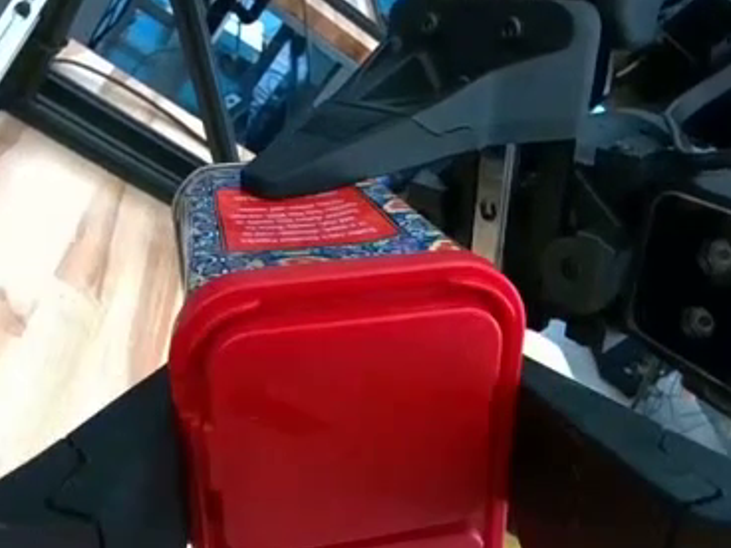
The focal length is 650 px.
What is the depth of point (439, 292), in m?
0.084
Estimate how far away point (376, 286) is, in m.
0.082
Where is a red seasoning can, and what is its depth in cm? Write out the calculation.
Position in the image: (348, 344)
Edges: (174, 400), (514, 409)
Size in the image = sqrt((514 - 174)**2 + (409 - 400)**2) = 340 px
Real size ~ 4.6 cm
Depth = focal length * real size / size in the image = 650 * 4.6 / 340 = 8.8 cm
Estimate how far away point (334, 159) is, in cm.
13.0
